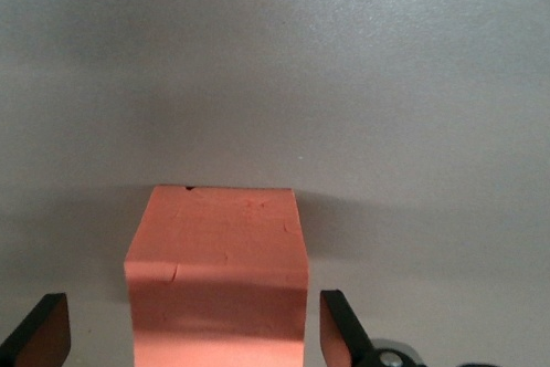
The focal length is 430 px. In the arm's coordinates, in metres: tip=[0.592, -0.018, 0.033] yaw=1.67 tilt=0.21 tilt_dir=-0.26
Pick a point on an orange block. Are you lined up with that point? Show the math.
Orange block: pixel (217, 299)
Spot straight below the gripper: (195, 301)
Gap right in the image ≈ 0.009 m
Gap up in the image ≈ 0.011 m
Image right, in the arm's axes = (cos(yaw), sin(yaw)) = (cos(1.67), sin(1.67)) = (-0.099, 0.995)
Image up, in the arm's axes = (-sin(yaw), cos(yaw)) = (-0.995, -0.099)
Move = gap right * image right + gap up * image up = 0.009 * (-0.099, 0.995) + 0.011 * (-0.995, -0.099) = (-0.012, 0.008) m
Goal = tip + move = (0.592, -0.018) + (-0.012, 0.008) = (0.580, -0.010) m
Length of the move = sqrt((-0.012)^2 + 0.008^2) = 0.014 m
Lined up (within 0.02 m)? 0.014 < 0.02, so yes
